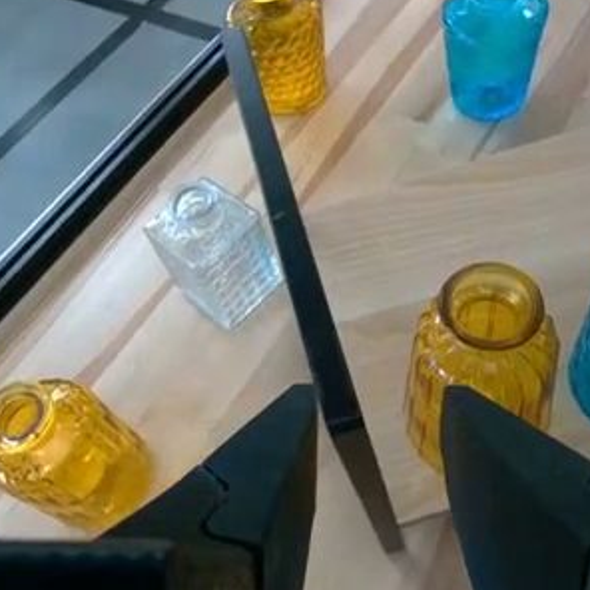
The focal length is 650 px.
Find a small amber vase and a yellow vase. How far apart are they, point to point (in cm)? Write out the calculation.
Small amber vase: pixel (487, 343), depth: about 21.9 cm
Yellow vase: pixel (274, 10), depth: about 44.9 cm
Offset in the image plane: about 23.6 cm
Depth offset = 44.9 - 21.9 = 23.0 cm
Total distance = sqrt(offset in the image plane^2 + depth offset^2) = sqrt(23.6^2 + 23.0^2) = 33.0 cm
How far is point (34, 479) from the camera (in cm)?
30.1
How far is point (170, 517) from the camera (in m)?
0.062
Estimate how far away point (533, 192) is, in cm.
38.6
